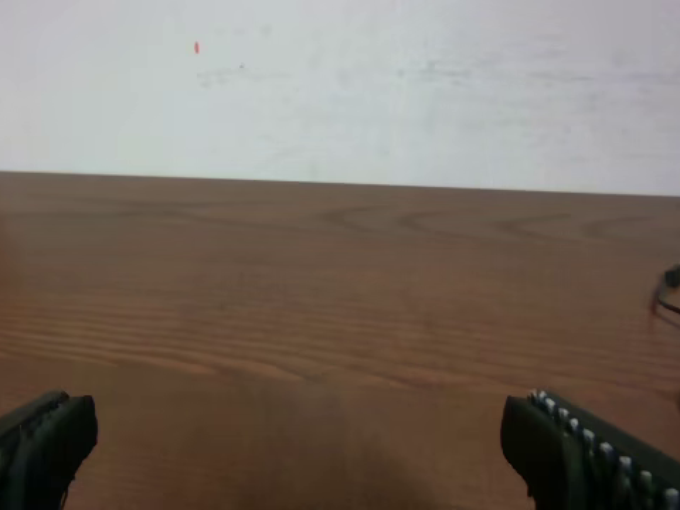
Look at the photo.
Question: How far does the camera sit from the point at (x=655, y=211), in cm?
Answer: 57.7 centimetres.

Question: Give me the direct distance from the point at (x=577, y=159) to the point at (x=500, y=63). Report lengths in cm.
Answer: That's roughly 16.1 centimetres.

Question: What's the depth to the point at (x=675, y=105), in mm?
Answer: Close to 562 millimetres.

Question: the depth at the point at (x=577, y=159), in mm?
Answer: Close to 593 millimetres.

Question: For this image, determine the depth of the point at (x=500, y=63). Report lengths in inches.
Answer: Its depth is about 20.9 inches.

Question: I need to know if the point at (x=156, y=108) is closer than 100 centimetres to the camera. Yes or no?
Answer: yes

